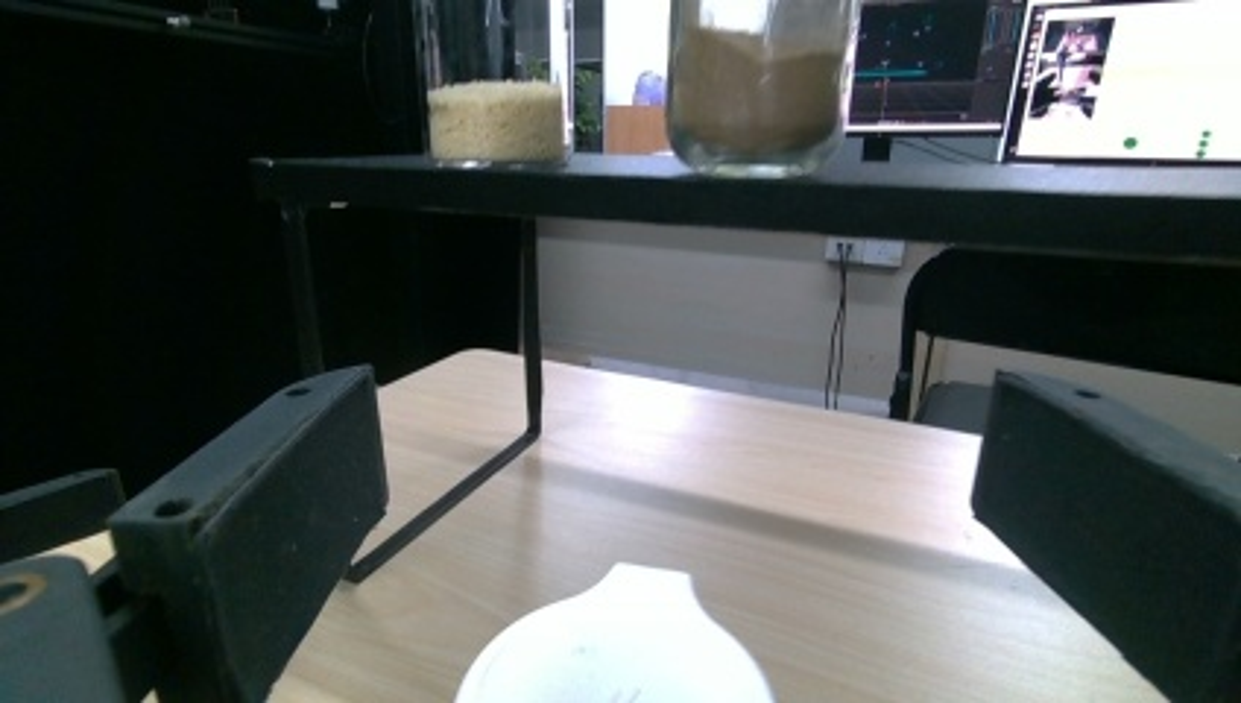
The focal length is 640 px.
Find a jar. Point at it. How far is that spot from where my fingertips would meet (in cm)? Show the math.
Where the fingertips would meet: at (668, 386), depth: about 11.2 cm
Jar: at (759, 51), depth: about 18.2 cm
Ahead = object depth - fingertip depth = 18.2 - 11.2 = 7.0 cm
Right of the fingertips: about 3.2 cm
Down from the fingertips: about -9.2 cm
Distance = sqrt(ahead^2 + right^2 + down^2) = sqrt(7.0^2 + 3.2^2 + (-9.2)^2) = 12.0 cm
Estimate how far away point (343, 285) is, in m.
1.548
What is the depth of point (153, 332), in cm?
118.4
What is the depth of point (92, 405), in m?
1.116
